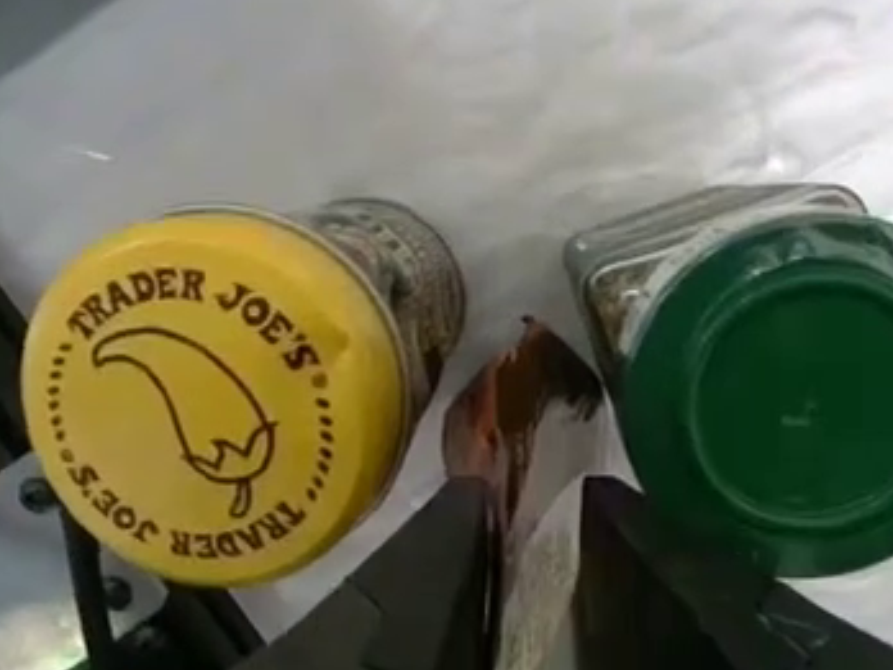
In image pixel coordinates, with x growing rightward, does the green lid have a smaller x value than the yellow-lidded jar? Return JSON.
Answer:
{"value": "no"}
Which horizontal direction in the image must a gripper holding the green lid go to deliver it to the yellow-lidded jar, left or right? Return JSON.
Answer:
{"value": "left"}
